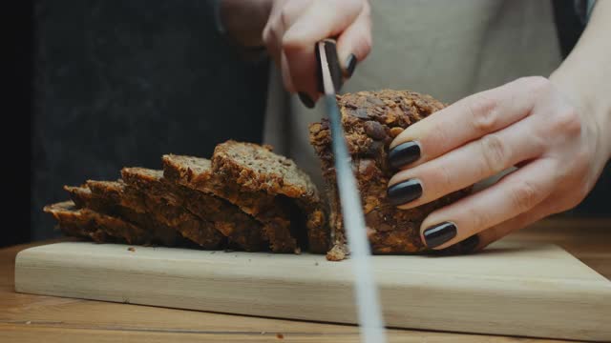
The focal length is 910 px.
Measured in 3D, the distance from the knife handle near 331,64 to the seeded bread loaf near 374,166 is 7.0 centimetres.
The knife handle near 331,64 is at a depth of 49.6 centimetres.
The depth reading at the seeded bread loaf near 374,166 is 46.1 centimetres.
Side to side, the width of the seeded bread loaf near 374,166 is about 8.2 centimetres.
